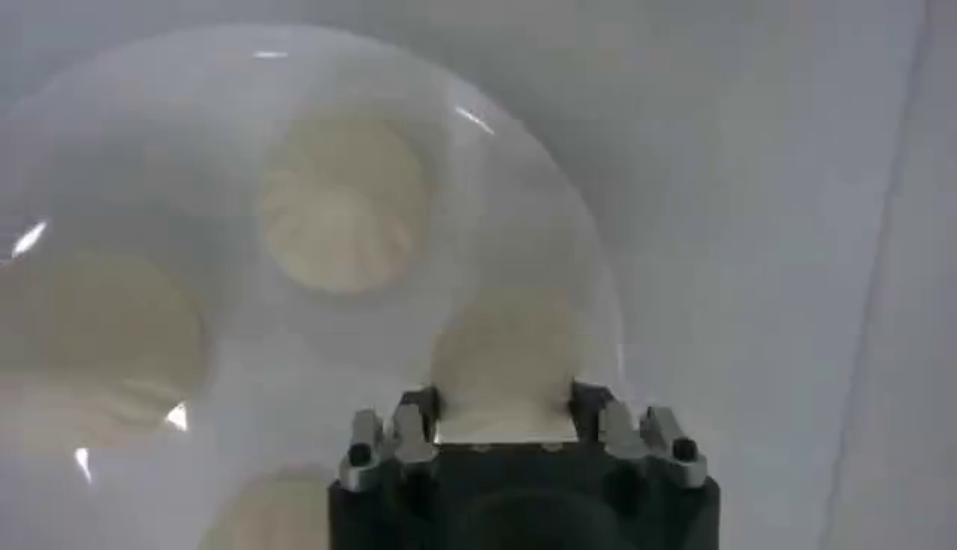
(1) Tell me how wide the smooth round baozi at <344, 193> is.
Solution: about 7.5 centimetres
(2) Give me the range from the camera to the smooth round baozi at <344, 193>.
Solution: about 21.9 centimetres
